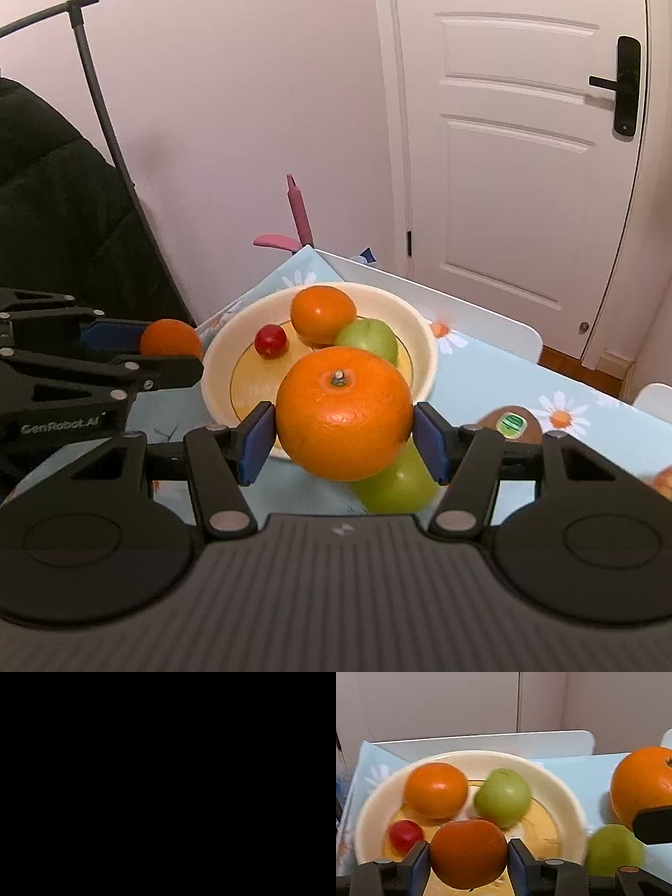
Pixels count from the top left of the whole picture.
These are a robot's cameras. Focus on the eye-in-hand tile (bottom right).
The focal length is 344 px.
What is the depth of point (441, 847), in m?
0.14
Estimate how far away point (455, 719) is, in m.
1.36
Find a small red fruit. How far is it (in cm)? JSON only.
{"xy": [405, 834], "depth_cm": 28.5}
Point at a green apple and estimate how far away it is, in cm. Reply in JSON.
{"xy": [502, 796], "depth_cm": 29.3}
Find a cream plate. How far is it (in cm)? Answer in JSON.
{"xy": [382, 801], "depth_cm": 32.1}
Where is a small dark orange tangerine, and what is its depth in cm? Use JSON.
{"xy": [468, 852], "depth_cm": 13.5}
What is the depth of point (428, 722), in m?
1.36
